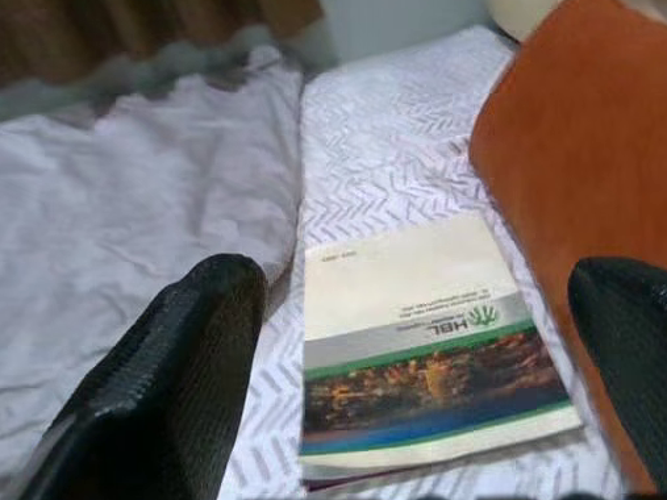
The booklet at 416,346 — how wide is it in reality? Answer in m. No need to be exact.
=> 0.20 m
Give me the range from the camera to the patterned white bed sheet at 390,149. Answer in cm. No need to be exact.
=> Maybe 77 cm.
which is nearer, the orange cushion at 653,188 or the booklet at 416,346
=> The orange cushion, it seems.
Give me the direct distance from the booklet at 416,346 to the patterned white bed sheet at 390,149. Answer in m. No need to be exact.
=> That's roughly 0.38 m.
